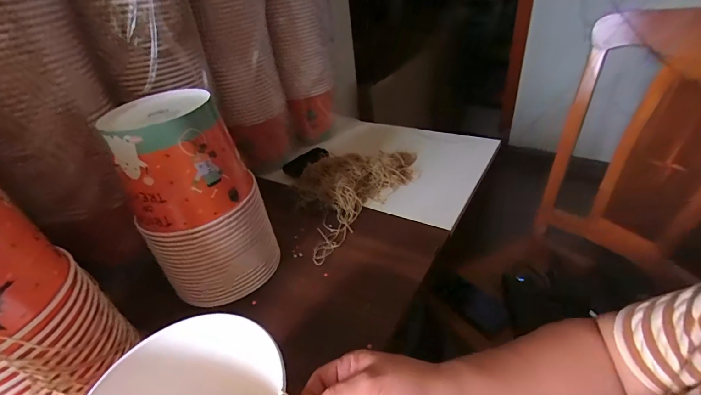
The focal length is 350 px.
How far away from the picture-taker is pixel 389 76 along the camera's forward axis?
1.00 m

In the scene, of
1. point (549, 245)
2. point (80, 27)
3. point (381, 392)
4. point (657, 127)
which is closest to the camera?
point (381, 392)

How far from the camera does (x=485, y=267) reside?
3.268ft

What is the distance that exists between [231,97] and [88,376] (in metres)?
0.50

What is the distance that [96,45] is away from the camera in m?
0.48

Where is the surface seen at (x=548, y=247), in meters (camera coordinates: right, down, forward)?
(0.548, 0.137, 0.964)

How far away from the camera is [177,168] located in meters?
0.40

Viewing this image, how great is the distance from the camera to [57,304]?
32.2 centimetres

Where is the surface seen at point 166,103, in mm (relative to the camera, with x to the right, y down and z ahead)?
(-236, -120, 448)

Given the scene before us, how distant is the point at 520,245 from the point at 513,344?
0.70 metres

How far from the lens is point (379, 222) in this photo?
636 mm

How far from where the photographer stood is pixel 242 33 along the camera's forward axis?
62.2 centimetres

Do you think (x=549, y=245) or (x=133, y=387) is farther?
(x=549, y=245)

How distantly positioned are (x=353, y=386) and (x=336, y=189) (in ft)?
1.43

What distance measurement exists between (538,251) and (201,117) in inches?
36.46

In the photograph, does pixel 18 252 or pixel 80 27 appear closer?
pixel 18 252

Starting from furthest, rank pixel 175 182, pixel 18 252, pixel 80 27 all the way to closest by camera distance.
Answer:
pixel 80 27 > pixel 175 182 > pixel 18 252

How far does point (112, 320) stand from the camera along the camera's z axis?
0.39 metres

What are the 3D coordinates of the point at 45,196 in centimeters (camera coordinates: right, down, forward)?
(-42.2, -0.2, 48.3)

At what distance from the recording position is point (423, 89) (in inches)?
42.72

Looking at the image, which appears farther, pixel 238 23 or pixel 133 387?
pixel 238 23

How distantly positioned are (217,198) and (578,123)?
0.85m

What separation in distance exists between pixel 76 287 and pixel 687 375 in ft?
1.75
